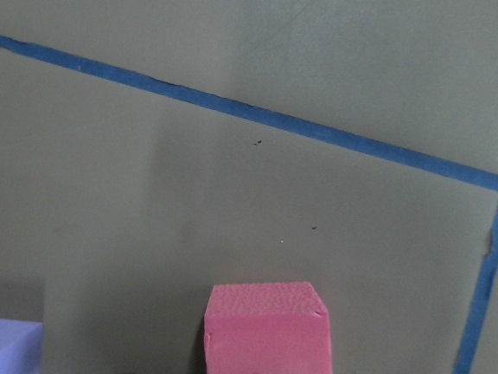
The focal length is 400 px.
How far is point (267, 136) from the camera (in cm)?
25.9
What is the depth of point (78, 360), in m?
0.258
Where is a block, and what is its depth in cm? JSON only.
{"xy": [264, 328], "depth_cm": 19.5}
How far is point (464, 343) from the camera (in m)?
0.246
